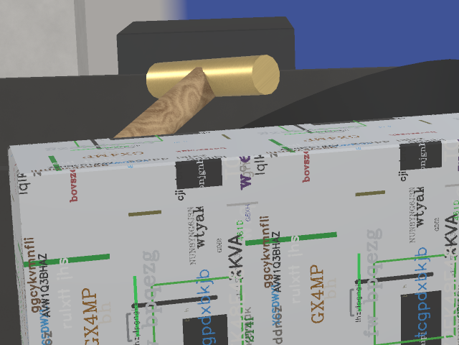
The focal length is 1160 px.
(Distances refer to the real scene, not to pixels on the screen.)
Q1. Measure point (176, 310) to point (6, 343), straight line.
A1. 23.0 cm.

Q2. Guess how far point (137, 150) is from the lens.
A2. 37.3 cm.

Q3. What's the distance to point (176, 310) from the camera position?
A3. 36.0 cm.

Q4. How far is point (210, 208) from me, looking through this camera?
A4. 35.6 cm.

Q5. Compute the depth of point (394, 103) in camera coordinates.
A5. 63.8 cm.

